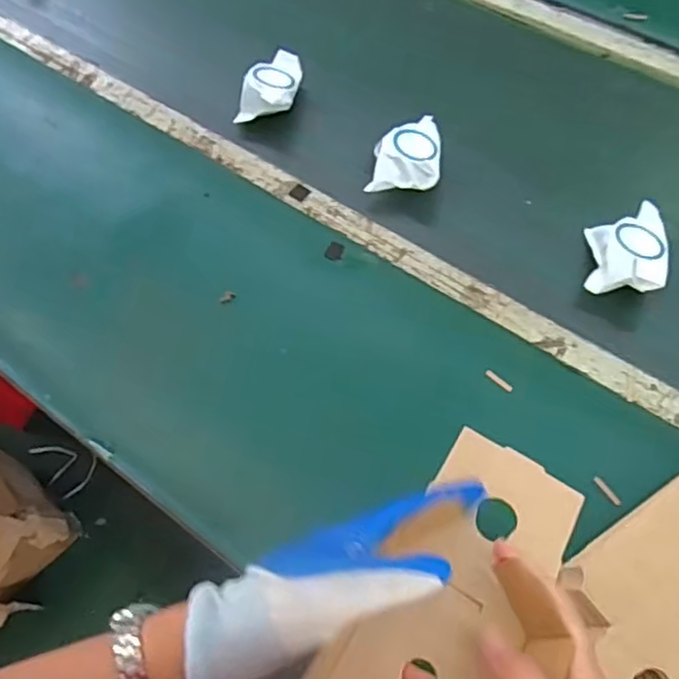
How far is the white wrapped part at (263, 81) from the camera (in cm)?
85.4
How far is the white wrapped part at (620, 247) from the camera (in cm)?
71.3
